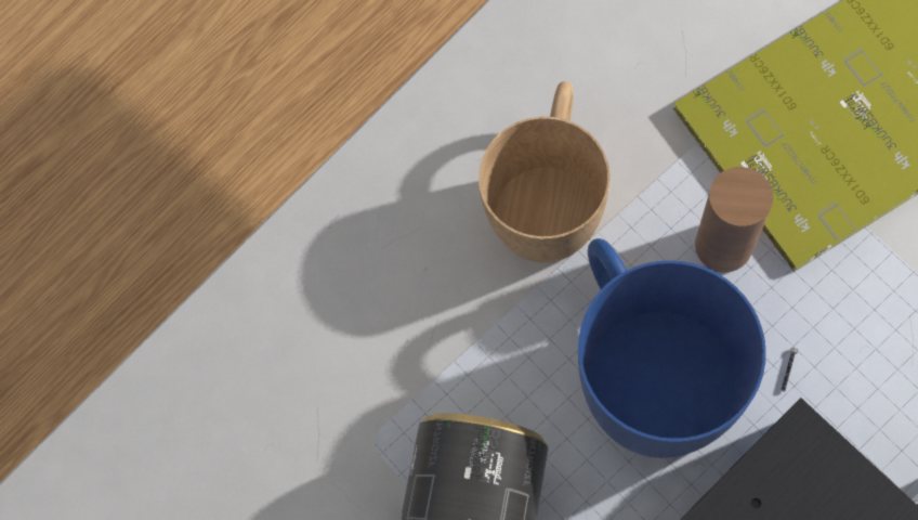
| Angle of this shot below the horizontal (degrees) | 72 |
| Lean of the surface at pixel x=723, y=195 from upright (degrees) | 90 |
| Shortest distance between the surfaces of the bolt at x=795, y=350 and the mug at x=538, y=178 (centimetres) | 13.4 |
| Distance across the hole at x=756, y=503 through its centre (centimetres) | 0.6 |
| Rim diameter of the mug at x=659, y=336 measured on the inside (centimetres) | 9.6 |
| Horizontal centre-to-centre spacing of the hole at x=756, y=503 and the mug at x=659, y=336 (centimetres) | 8.9 |
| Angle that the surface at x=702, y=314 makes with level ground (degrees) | 83 |
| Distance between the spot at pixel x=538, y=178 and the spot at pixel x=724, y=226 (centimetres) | 14.0 |
